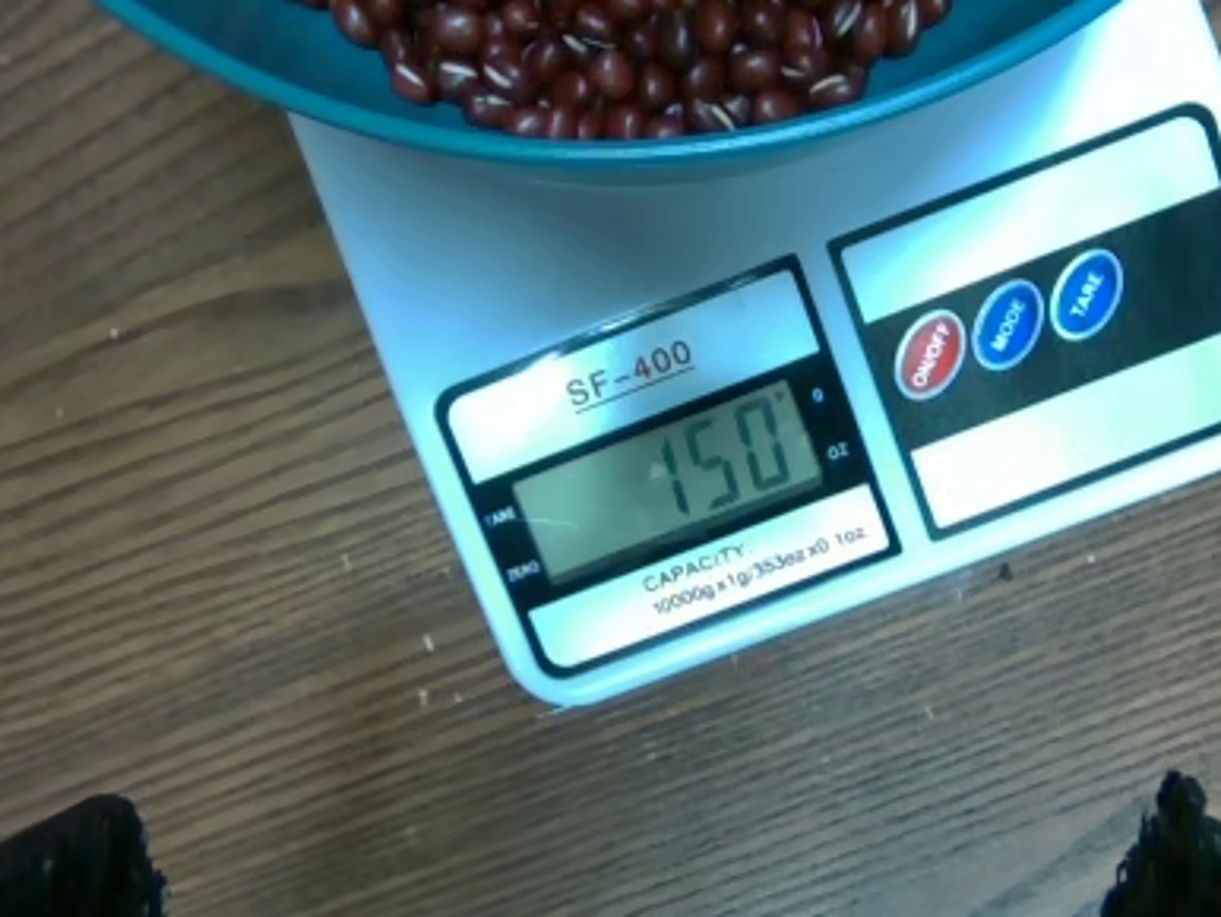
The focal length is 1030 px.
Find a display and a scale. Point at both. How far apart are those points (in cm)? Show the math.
Display: at (722, 463), depth ~ 18.1 cm
Scale: at (786, 381), depth ~ 17.9 cm
Difference in the image plane ~ 1.8 cm
Depth difference = 18.1 - 17.9 = 0.2 cm
Straight-line distance = sqrt(difference in the image plane**2 + depth difference**2) = sqrt(1.8**2 + 0.2**2) = 1.8 cm
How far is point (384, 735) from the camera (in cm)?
20.3
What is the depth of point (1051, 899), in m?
0.199
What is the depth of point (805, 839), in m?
0.201
